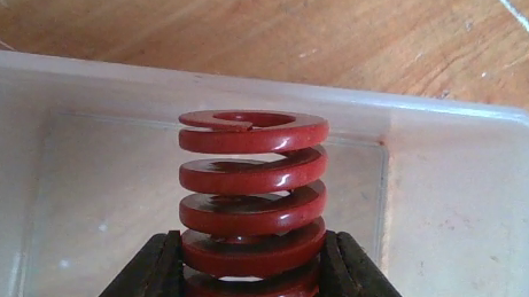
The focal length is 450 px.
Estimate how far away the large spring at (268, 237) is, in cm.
8.7
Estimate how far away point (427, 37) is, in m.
0.172
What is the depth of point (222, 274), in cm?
7.8
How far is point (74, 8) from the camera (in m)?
0.164
